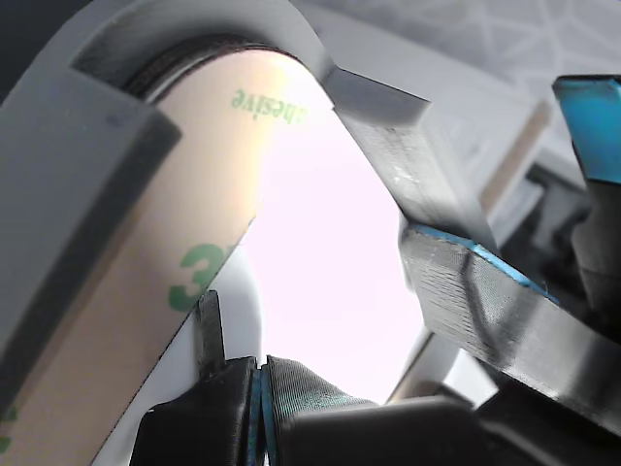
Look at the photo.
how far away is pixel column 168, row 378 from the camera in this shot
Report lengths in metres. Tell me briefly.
About 0.110 metres from the camera.

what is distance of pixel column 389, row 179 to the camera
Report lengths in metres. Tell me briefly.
Around 0.133 metres.

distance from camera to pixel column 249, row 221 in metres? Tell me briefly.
About 0.108 metres.

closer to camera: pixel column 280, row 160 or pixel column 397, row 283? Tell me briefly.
Pixel column 280, row 160 is closest.

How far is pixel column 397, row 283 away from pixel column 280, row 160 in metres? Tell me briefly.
Just about 0.064 metres.

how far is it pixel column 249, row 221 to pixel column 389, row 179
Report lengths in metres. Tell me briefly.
Just about 0.036 metres.

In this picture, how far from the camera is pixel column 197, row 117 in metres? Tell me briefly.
Close to 0.089 metres.

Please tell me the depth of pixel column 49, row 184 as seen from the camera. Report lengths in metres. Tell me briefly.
Roughly 0.069 metres from the viewpoint.

